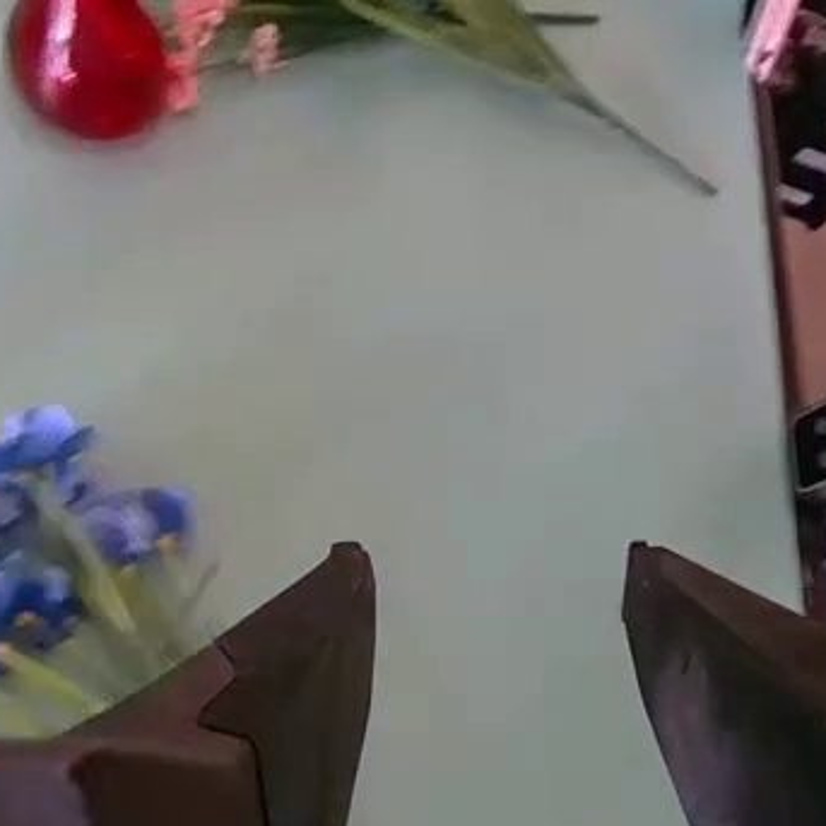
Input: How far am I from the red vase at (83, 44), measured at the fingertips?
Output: 31.9 centimetres
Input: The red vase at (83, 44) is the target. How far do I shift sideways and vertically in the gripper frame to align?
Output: left 15.7 centimetres / up 10.0 centimetres
